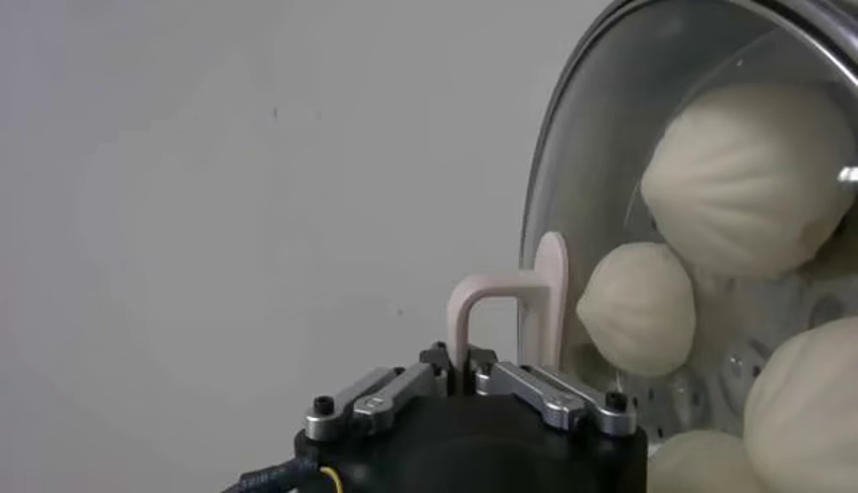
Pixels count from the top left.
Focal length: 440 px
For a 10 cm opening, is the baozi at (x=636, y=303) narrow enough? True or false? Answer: true
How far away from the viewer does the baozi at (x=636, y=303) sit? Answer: ~9.6 in
